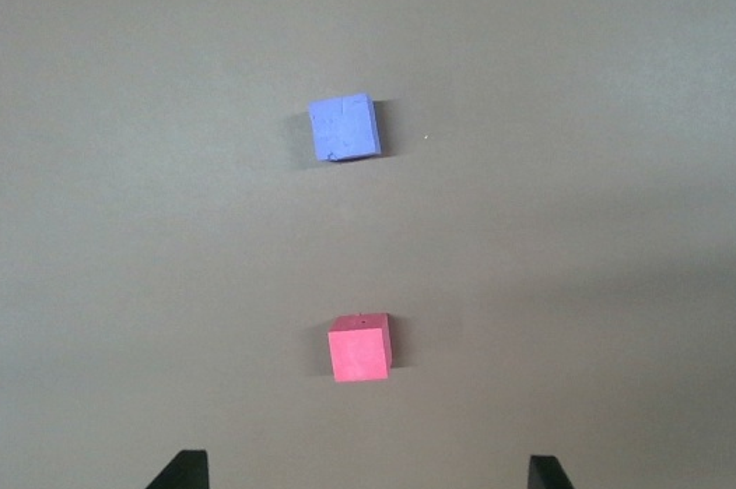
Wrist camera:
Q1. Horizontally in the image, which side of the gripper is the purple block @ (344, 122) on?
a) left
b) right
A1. a

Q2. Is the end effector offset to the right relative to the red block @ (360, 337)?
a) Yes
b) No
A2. a

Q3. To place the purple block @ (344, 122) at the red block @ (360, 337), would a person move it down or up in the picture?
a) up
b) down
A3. b

